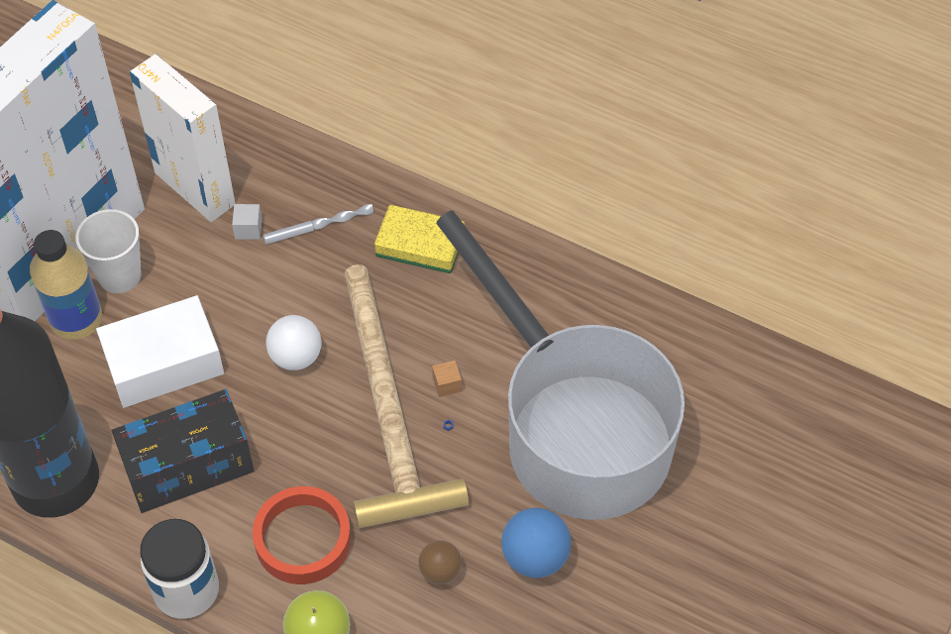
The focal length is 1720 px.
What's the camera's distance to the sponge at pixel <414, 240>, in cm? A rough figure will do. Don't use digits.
one hundred eighty-five centimetres
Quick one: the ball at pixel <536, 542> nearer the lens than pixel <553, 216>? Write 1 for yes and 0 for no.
1
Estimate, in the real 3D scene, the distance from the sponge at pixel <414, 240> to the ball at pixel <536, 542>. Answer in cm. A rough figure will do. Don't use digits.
forty centimetres
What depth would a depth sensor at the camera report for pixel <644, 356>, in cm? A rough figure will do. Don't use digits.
one hundred seventy-one centimetres
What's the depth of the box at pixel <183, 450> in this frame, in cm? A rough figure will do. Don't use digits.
one hundred sixty-six centimetres
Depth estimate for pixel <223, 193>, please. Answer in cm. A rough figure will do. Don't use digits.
one hundred eighty-seven centimetres
